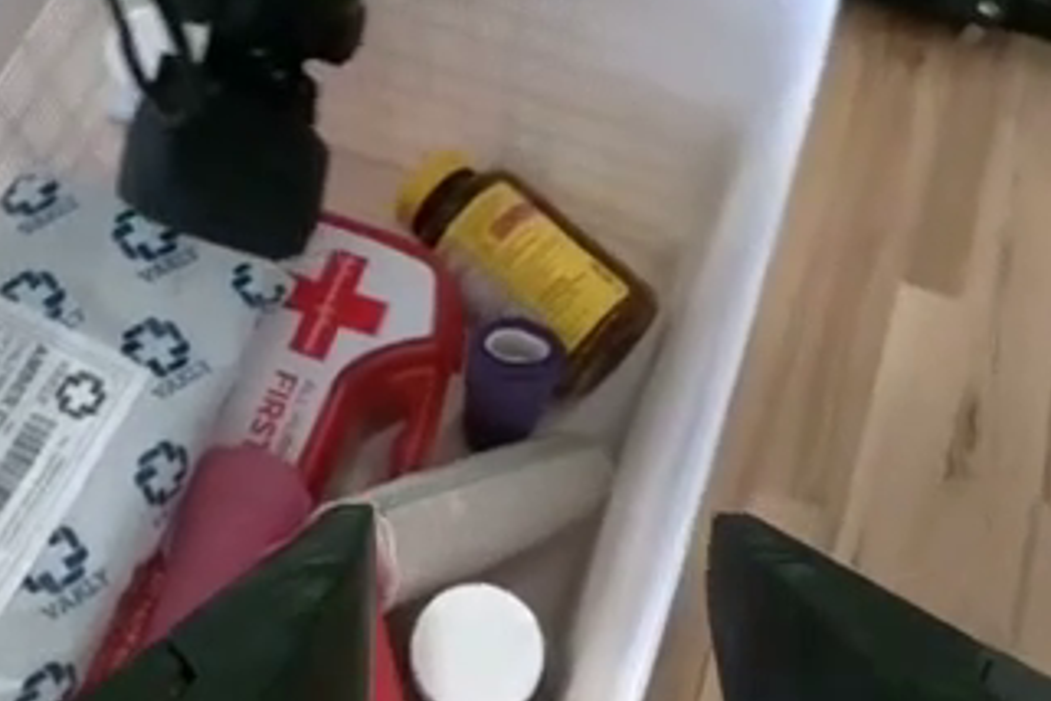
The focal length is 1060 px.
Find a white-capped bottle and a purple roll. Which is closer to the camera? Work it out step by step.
White-capped bottle: at (479, 653), depth ~ 39.7 cm
Purple roll: at (515, 375), depth ~ 46.7 cm
Depths: 39.7 < 46.7
Closer to the camera: white-capped bottle
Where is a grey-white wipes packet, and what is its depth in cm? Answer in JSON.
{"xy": [1, 440], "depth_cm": 37.1}
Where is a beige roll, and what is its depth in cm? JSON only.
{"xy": [505, 479], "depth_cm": 45.6}
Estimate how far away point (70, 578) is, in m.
0.36
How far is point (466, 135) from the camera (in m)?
0.55
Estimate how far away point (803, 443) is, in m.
0.56
